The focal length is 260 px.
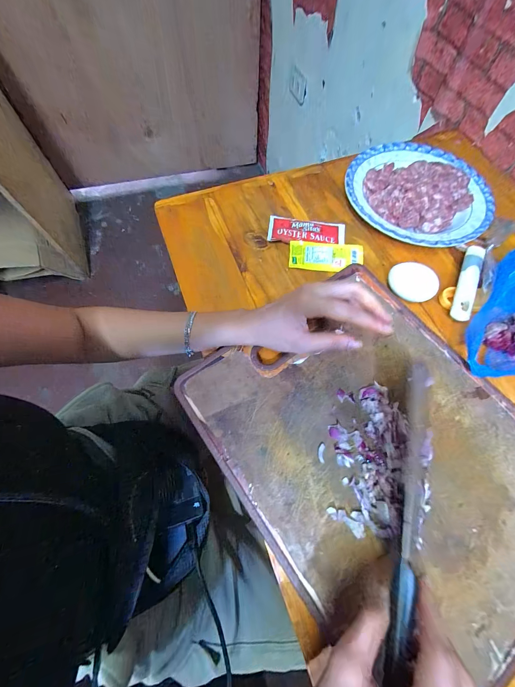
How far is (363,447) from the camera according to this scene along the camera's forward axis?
27.2 cm

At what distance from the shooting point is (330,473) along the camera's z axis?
26.5 centimetres

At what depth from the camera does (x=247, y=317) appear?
11.19 inches

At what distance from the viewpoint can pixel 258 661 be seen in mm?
387

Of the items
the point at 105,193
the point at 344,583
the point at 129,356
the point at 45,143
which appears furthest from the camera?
the point at 105,193

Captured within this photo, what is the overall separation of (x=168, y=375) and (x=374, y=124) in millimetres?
883

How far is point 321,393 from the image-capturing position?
0.297 m

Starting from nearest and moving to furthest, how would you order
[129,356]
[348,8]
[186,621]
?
[129,356], [186,621], [348,8]

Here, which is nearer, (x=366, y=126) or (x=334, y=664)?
(x=334, y=664)

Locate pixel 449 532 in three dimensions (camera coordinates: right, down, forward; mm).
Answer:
(181, 178, 247)

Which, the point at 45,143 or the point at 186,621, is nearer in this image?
the point at 186,621

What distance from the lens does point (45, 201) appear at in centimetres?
124.1

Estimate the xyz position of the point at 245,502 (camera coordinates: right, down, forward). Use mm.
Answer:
(-12, 154, 255)

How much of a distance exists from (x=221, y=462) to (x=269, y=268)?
0.258 m

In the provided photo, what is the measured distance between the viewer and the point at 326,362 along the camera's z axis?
1.019 feet

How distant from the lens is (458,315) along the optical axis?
0.333m

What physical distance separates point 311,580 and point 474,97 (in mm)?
763

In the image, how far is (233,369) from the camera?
1.010ft

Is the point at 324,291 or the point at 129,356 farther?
the point at 129,356

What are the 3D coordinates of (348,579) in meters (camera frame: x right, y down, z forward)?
(0.081, 0.210, 0.234)

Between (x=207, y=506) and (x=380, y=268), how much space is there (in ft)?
1.351

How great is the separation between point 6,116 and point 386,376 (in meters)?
1.651

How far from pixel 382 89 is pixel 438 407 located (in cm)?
81.8
